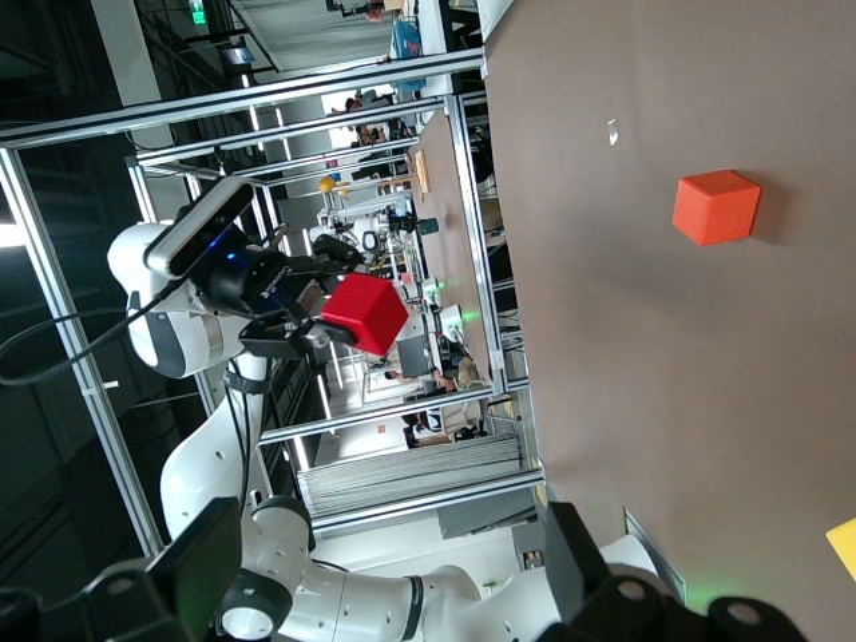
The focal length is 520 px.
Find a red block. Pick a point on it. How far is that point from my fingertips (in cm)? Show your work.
Where the fingertips would meet: at (397, 511), depth ≈ 16.4 cm
Red block: at (717, 201), depth ≈ 44.5 cm
Forward = object depth − fingertip depth = 44.5 − 16.4 = 28.1 cm
Right of the fingertips ≈ 25.9 cm
Down from the fingertips ≈ -16.5 cm
Straight-line distance = √(forward² + right² + down²) = √(28.1² + 25.9² + (-16.5)²) = 41.6 cm
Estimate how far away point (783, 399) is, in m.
0.475
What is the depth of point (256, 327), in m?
0.528
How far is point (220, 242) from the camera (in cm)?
49.0
